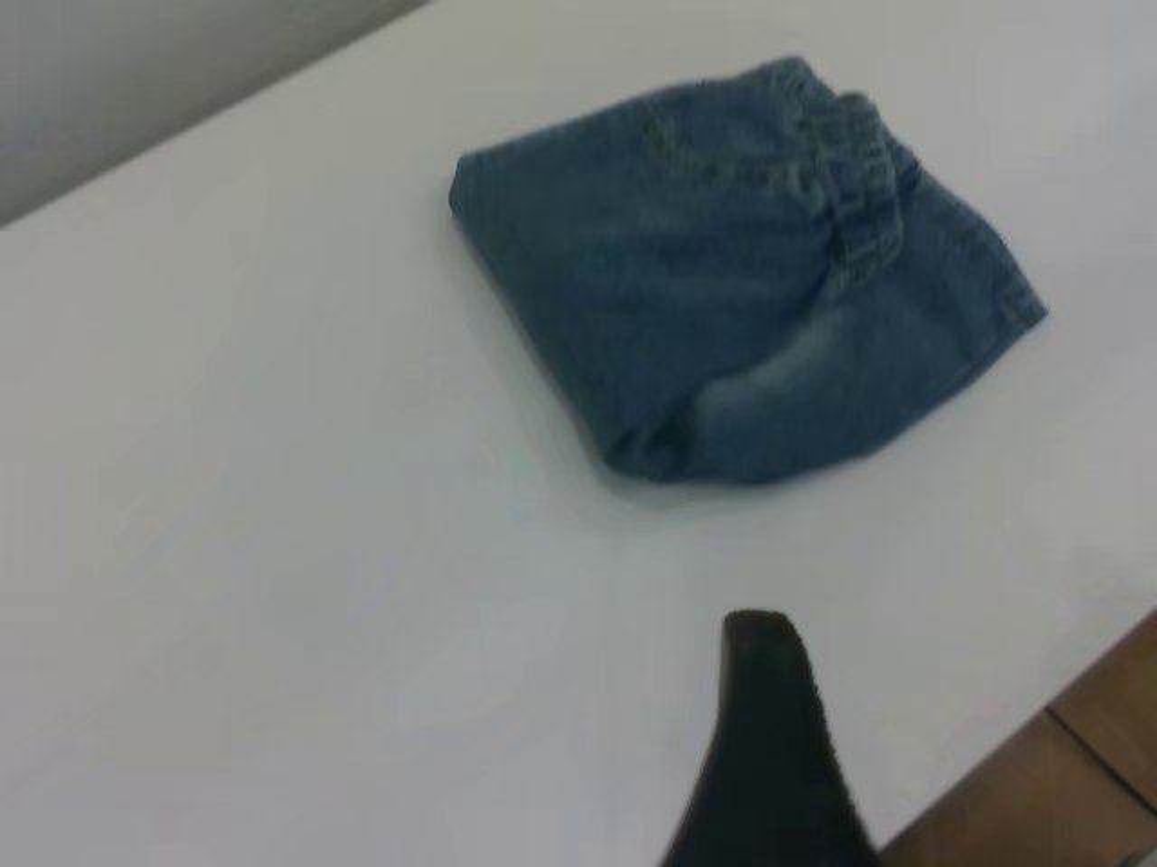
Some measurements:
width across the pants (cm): 25
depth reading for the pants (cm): 61
